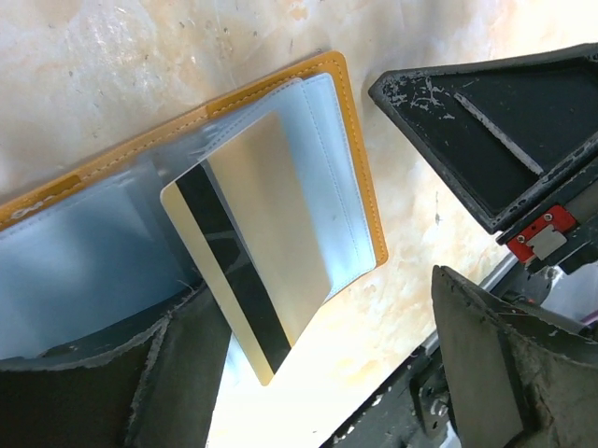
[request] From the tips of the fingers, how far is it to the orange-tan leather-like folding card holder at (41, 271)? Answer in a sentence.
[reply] The orange-tan leather-like folding card holder at (41, 271) is located 8.9 centimetres from the end effector's fingertips.
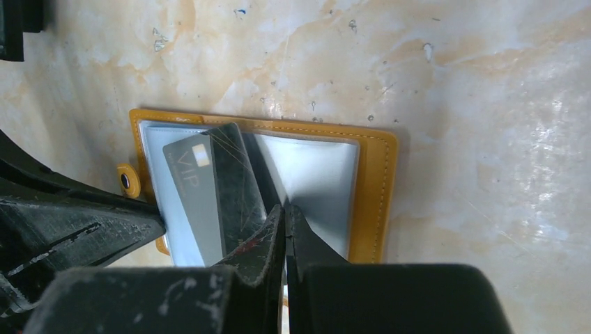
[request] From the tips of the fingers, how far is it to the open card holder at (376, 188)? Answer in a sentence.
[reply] The open card holder at (376, 188) is located 4.5 centimetres from the end effector's fingertips.
